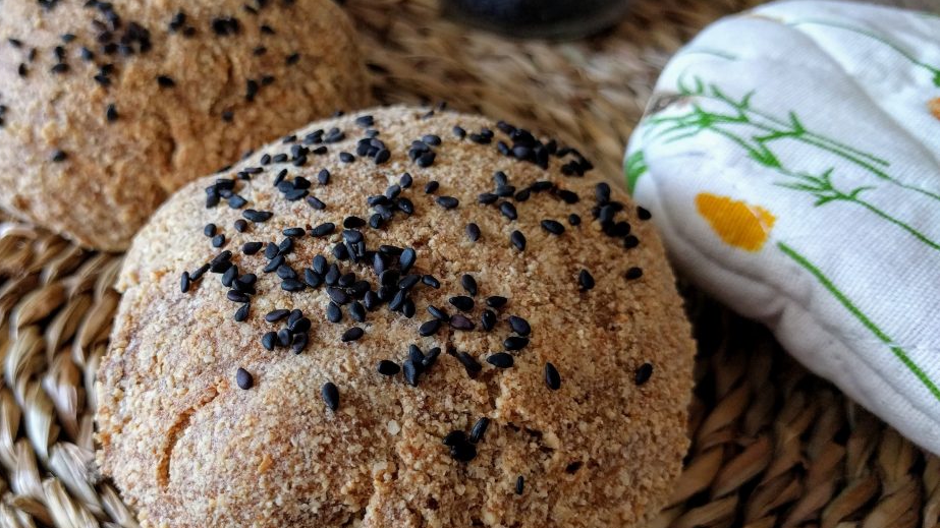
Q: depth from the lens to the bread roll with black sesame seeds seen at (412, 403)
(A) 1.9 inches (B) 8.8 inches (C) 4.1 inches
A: B
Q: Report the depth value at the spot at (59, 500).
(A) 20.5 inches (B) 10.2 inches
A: B
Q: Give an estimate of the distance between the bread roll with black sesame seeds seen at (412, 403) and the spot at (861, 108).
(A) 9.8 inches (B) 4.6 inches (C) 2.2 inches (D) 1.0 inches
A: B
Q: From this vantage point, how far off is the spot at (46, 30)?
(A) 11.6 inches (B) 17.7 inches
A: A
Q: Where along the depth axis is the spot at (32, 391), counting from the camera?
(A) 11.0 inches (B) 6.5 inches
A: A
